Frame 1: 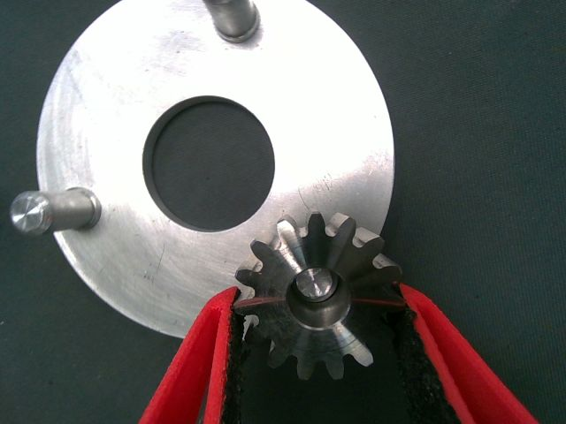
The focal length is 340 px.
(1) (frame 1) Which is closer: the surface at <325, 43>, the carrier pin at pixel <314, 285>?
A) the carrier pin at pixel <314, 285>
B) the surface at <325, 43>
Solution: A
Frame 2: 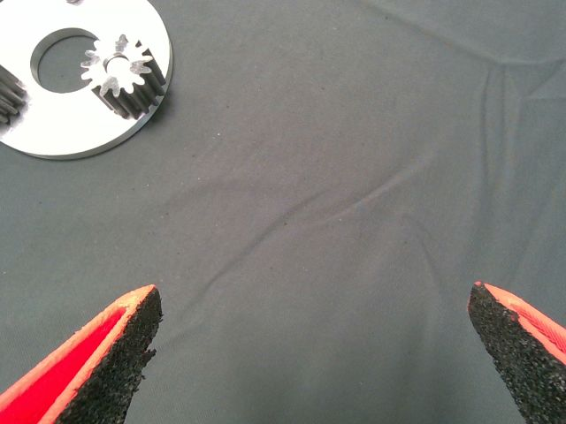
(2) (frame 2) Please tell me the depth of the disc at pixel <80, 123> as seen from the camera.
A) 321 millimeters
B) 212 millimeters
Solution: B
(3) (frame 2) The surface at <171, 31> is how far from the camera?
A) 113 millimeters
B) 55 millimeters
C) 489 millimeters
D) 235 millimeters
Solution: D
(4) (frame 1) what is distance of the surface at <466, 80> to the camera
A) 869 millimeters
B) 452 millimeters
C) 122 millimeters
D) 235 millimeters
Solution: C
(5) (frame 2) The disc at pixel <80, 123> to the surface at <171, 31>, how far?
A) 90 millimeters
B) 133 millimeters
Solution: A
